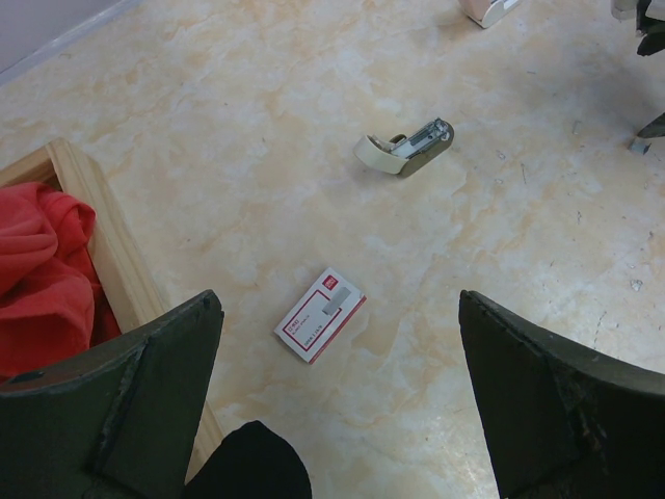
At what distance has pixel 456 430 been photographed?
11.50 inches

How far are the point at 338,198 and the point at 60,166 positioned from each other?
238mm

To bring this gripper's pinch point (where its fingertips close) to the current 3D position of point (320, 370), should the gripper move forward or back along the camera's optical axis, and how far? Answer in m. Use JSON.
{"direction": "forward", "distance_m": 0.168}

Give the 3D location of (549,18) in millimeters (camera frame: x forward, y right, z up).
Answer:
(386, 203, 223)

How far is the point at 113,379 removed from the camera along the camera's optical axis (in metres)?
0.080

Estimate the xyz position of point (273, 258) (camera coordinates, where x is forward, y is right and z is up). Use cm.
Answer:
(34.9, -5.5, -0.7)

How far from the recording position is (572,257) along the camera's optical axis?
1.043ft

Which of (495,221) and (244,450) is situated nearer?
(244,450)

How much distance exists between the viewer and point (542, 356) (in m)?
0.087

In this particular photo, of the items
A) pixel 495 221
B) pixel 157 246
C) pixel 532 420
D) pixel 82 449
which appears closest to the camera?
pixel 82 449

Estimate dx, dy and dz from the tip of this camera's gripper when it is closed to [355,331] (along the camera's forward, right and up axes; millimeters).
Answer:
(173, 13, -45)

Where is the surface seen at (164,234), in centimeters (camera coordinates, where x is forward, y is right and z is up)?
(36.9, -15.8, 1.4)

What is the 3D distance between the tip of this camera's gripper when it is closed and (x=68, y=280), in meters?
0.182

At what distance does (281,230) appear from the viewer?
0.356 m

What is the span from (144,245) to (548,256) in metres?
0.346

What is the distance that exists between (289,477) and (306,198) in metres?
0.223

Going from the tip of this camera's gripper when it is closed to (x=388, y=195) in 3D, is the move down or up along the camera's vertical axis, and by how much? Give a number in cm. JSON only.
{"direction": "up", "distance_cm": 6.6}

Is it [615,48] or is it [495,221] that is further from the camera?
[615,48]

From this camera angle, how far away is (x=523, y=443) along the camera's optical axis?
0.315 feet

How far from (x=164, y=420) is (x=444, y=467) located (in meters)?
0.247

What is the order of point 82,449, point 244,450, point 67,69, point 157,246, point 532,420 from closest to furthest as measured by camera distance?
point 82,449 → point 532,420 → point 244,450 → point 157,246 → point 67,69

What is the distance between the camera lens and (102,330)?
0.964 ft

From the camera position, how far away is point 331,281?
0.325 metres

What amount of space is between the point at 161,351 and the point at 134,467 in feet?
0.083

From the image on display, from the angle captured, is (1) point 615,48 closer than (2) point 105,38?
Yes

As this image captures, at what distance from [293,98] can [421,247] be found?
0.635 feet

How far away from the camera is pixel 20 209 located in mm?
265
